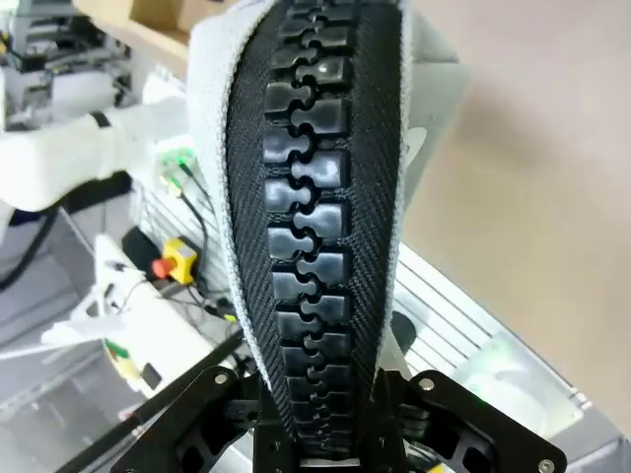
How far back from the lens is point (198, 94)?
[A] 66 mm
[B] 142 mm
A
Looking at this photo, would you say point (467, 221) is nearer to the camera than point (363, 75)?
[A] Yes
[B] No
B
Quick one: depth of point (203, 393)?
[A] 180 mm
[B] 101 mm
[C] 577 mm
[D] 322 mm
B
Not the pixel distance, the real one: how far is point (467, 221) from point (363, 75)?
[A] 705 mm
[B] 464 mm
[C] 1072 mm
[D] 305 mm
D
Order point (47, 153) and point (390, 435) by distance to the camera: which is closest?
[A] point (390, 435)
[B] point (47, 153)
A
